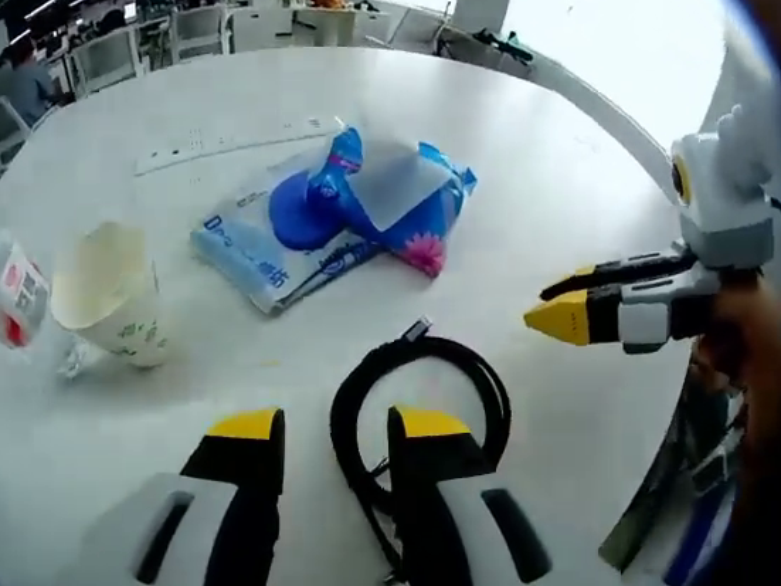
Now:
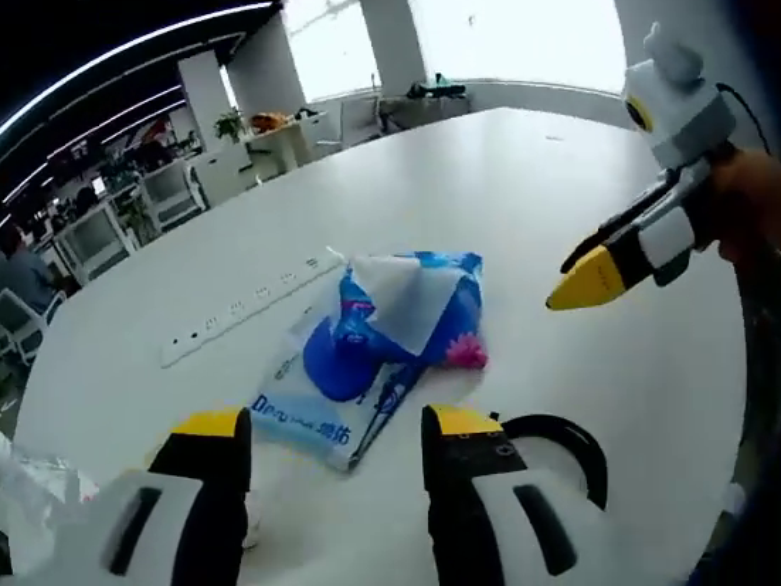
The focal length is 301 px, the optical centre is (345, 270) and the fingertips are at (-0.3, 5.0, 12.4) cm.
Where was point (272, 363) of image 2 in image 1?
[239, 191]
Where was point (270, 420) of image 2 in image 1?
[215, 240]
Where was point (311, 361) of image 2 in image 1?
[276, 203]
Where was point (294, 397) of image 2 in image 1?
[246, 229]
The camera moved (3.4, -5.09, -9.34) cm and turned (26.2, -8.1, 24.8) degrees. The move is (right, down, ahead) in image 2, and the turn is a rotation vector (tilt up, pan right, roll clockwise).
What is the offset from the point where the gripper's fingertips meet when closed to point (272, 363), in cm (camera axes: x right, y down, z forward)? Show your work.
Same point in image 1: (239, 191)
Lens distortion: too large to triangulate
Estimated depth ≈ 31.8 cm
Right of the camera ≈ -8.1 cm
Down from the camera ≈ 10.4 cm
Offset = (right, down, depth) - fingertips = (-8.1, 10.4, 31.8) - (-0.3, 5.0, 12.4) = (-7.8, 5.4, 19.4) cm
Between the fingers? no
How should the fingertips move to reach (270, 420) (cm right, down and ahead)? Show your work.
Same point in image 1: (215, 240)
Lens distortion: too large to triangulate
Estimated depth ≈ 24.3 cm
Right of the camera ≈ -6.9 cm
Down from the camera ≈ 13.6 cm
Offset = (right, down, depth) - fingertips = (-6.9, 13.6, 24.3) - (-0.3, 5.0, 12.4) = (-6.6, 8.6, 11.9) cm
Between the fingers? no
